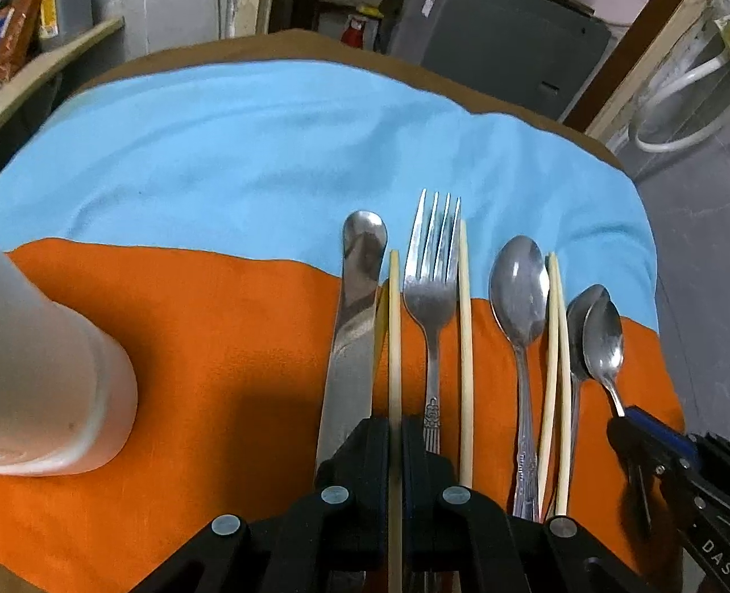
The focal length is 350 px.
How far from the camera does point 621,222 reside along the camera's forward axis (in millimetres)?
209

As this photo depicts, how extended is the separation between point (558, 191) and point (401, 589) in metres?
0.235

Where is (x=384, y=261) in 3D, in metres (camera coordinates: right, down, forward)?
(0.008, -0.016, 0.156)

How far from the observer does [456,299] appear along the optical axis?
153 millimetres

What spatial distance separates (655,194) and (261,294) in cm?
79.9

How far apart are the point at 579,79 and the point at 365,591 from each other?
119.8 centimetres

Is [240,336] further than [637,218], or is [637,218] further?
[637,218]

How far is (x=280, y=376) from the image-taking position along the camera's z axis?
0.120 metres

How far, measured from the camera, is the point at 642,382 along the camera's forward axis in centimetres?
15.9

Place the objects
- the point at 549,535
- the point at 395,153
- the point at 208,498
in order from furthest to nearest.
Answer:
the point at 395,153, the point at 208,498, the point at 549,535

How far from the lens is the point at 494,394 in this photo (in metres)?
0.136

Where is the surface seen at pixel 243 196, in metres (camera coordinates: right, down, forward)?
(-0.056, -0.047, 0.151)

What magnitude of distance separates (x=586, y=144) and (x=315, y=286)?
11.33 inches

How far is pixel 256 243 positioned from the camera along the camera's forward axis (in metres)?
0.144

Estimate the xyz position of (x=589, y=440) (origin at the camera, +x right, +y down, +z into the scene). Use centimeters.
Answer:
(11.0, 6.8, 13.5)

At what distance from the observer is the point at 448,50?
736 mm

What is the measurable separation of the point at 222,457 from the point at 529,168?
22.8 cm

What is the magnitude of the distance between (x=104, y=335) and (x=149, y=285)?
30 millimetres

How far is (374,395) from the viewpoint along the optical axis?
0.126 m

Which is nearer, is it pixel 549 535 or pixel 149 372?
pixel 549 535

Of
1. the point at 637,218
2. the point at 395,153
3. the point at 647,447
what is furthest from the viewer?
the point at 637,218

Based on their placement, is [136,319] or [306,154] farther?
[306,154]

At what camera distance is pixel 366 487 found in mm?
79
